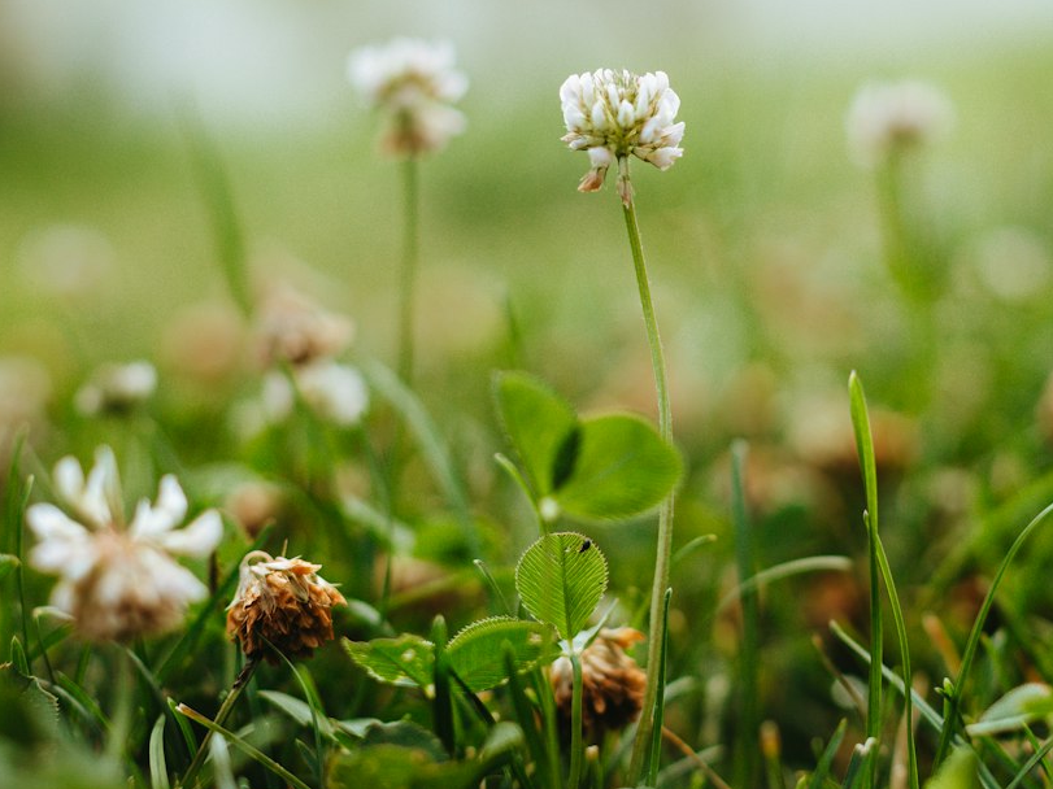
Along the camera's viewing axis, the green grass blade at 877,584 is 25.1 centimeters out.
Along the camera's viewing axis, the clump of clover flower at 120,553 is 22.9 centimeters out.
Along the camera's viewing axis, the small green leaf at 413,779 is 22.2 centimeters out.
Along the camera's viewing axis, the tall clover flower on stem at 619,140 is 23.9 centimeters out.
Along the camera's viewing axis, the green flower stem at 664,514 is 24.5 centimeters out.
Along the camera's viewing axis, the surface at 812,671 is 30.8 centimeters out.
